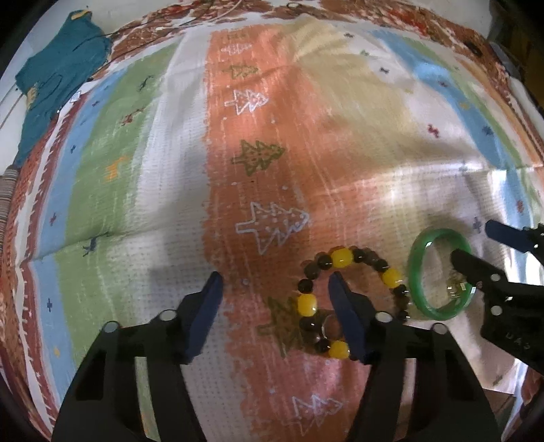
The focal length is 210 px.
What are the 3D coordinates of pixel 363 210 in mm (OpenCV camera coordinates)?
(59, -9, 131)

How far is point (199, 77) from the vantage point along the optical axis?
19.5cm

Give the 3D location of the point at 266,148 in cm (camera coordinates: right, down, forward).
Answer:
(-0.8, -6.1, 16.0)

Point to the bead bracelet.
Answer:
(340, 259)

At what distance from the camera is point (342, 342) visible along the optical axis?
0.365 ft

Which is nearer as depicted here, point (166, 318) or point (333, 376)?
point (166, 318)

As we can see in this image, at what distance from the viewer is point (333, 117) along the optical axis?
0.17m

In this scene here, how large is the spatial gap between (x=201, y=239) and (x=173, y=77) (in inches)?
9.34

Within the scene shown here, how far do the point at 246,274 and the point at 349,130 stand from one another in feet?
0.47

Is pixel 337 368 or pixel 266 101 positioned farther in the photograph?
pixel 266 101

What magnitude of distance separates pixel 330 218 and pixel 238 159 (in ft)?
0.28

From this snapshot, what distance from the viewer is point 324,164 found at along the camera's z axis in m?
0.15

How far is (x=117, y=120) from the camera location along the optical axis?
0.607 ft

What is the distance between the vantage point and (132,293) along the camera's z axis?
0.12 metres

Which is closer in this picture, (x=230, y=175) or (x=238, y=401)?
(x=238, y=401)

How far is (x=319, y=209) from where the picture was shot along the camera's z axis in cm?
12.6

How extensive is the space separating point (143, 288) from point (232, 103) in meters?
0.18

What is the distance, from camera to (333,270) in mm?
128
